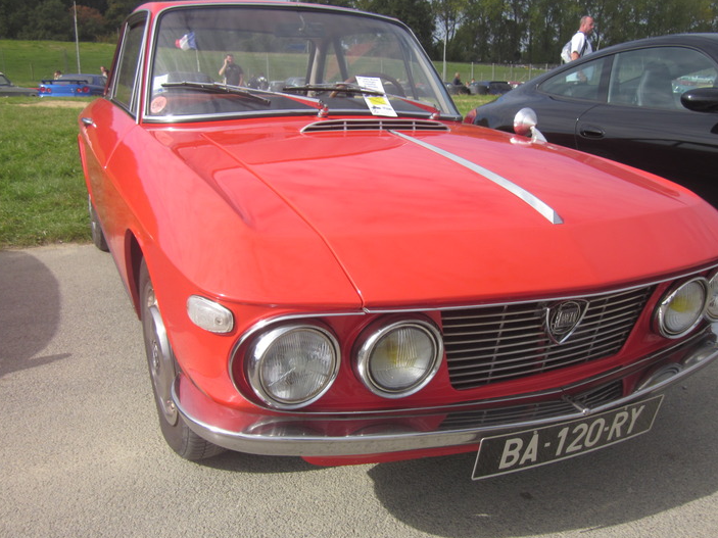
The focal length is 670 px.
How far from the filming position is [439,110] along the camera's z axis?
330 centimetres

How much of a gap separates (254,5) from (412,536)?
7.73ft

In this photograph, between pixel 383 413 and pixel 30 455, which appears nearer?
pixel 383 413

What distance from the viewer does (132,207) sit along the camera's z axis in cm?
228

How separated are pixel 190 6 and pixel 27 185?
384 cm

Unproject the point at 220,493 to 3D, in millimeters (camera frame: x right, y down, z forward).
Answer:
(-428, 693, 2081)

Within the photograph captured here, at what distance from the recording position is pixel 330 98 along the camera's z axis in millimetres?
2972

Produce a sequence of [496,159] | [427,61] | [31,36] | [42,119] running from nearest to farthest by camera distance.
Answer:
[496,159] → [427,61] → [42,119] → [31,36]

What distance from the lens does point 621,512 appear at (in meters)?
2.01

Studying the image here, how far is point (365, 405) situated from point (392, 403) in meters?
0.07

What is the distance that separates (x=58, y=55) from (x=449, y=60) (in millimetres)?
40997

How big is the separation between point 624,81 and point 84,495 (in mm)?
4087

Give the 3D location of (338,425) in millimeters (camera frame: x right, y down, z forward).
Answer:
(-50, 384, 1655)

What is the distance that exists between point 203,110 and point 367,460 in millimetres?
1654

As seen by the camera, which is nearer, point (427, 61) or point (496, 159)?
point (496, 159)

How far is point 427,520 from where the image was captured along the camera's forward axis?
1981mm

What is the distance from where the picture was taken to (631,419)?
1.91 meters

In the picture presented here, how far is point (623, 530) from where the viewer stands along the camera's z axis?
1.93 meters

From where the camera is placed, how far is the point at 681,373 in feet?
6.54

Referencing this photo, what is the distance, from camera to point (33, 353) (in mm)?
3050

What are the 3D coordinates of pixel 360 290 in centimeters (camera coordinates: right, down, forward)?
(0, 5, 155)

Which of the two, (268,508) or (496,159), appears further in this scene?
(496,159)

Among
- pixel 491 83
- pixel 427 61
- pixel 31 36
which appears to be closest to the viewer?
pixel 427 61
